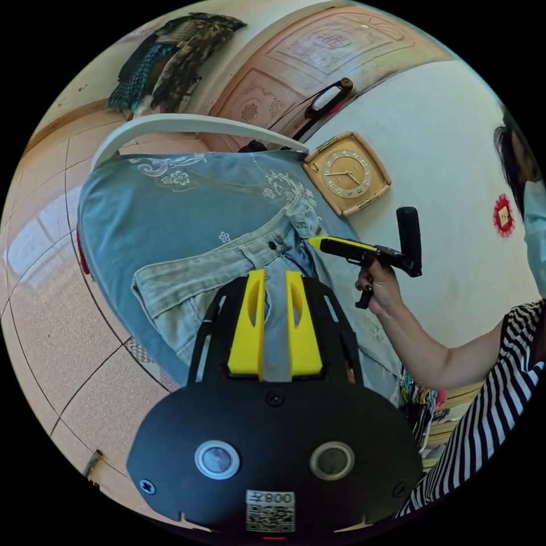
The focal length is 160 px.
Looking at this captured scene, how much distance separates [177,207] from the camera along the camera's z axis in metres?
0.259

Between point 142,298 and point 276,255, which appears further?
point 276,255

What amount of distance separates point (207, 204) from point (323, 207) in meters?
0.649

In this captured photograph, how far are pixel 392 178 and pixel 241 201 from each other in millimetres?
955

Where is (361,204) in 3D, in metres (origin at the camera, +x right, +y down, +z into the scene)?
(0.506, -0.432, 0.801)

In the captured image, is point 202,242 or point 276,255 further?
point 276,255

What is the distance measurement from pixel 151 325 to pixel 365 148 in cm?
118.7

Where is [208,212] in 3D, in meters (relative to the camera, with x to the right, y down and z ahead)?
(-0.143, -0.140, 0.308)

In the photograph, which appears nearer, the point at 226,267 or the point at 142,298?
the point at 142,298

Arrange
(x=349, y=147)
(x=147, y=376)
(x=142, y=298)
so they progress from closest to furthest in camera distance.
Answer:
(x=142, y=298), (x=147, y=376), (x=349, y=147)

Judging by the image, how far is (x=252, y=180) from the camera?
455mm

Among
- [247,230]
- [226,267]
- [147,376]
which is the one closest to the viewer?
[226,267]

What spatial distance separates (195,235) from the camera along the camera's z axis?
0.273 metres

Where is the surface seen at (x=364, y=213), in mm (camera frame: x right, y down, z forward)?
(604, -435, 928)

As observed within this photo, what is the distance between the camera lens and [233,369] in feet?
0.203

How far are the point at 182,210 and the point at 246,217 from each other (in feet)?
0.524

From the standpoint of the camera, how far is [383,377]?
25.09 inches

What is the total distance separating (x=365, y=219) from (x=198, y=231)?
106.2 cm

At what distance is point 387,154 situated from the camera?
0.633 m

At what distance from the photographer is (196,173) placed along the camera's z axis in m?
0.314

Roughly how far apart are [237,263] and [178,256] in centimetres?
11.0

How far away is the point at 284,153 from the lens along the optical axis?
67.9cm

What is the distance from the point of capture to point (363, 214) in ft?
3.065
